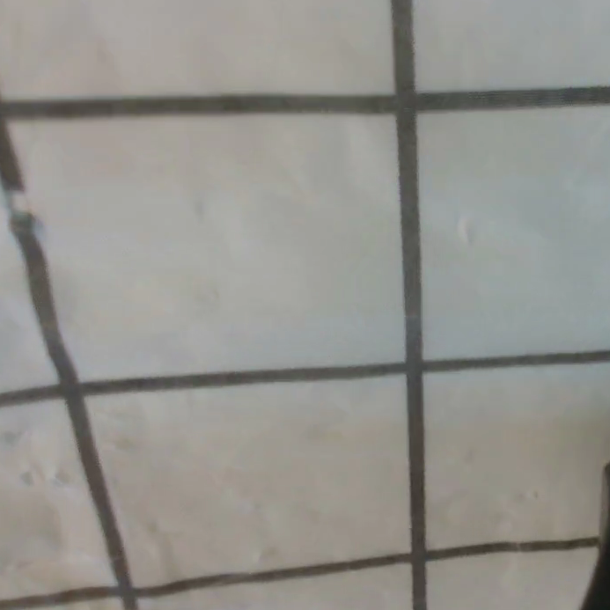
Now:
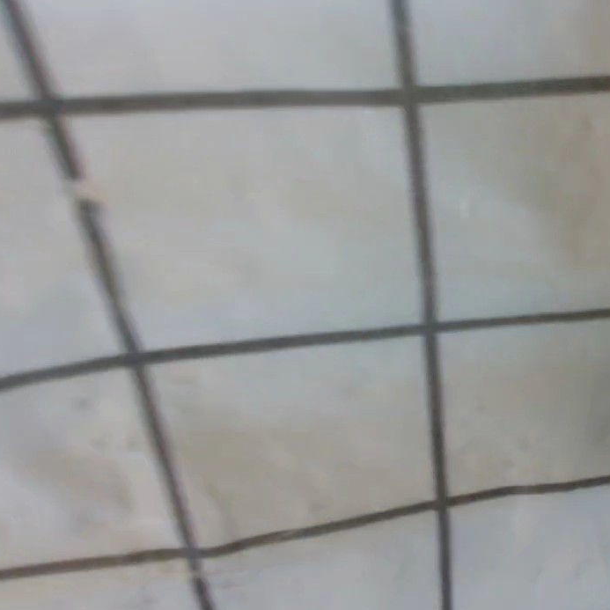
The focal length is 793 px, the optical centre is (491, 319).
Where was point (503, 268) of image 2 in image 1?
[504, 304]
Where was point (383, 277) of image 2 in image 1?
[358, 306]
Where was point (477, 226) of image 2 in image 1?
[476, 254]
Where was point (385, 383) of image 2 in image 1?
[356, 424]
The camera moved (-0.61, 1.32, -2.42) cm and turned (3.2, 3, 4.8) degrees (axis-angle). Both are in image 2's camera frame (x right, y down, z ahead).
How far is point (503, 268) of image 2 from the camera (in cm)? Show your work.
In image 1: (504, 304)
Lens distortion: small
Corrected for the turn = (504, 304) rotated by (-3.2, -3, -4.8) degrees = (463, 349)
Parallax in y = 349 - 268 = 81 px
Pixels from centre = 349 - 319 = 30 px
Depth = (focal length × move down - pixels from centre × move ahead) / parallax = (793 × 1.32 - 30 × (-2.42)) / 81 = (1046.76 - (-72.6)) / 81 = 1119.36 / 81 = 13.8 cm
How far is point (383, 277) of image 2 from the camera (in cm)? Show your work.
In image 1: (358, 306)
Lens distortion: small
Corrected for the turn = (358, 306) rotated by (-3.2, -3, -4.8) degrees = (316, 363)
Parallax in y = 363 - 277 = 86 px
Pixels from centre = 363 - 319 = 44 px
Depth = (focal length × move down - pixels from centre × move ahead) / parallax = (793 × 1.32 - 44 × (-2.42)) / 86 = (1046.76 - (-106.48)) / 86 = 1153.24 / 86 = 13.4 cm
